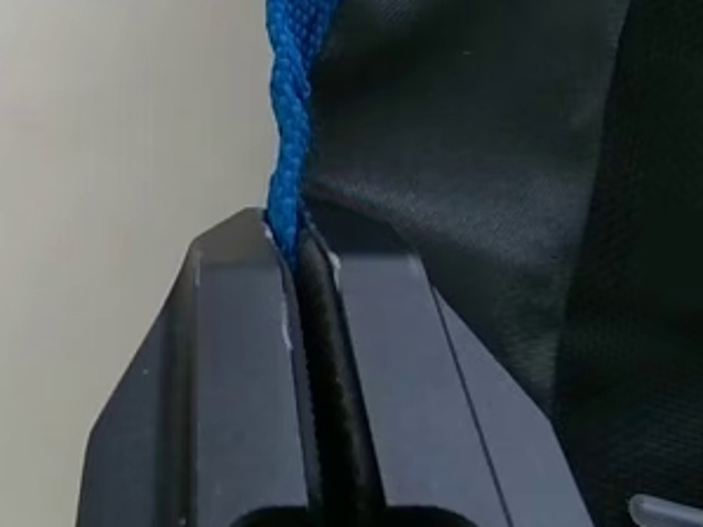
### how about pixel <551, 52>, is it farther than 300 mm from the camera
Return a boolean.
False

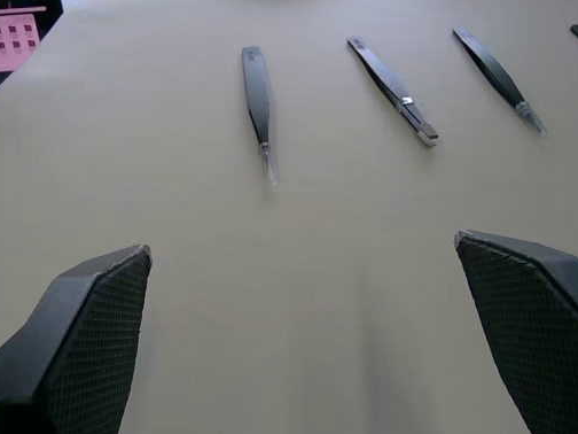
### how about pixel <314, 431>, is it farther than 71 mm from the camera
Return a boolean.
True

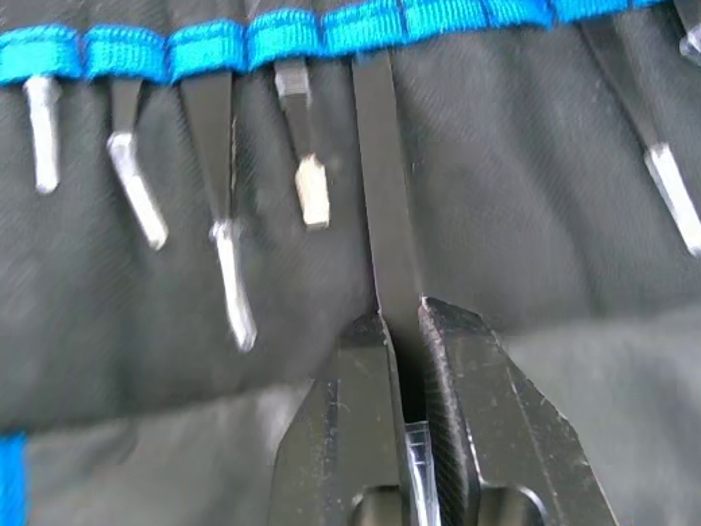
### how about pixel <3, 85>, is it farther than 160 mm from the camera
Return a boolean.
False

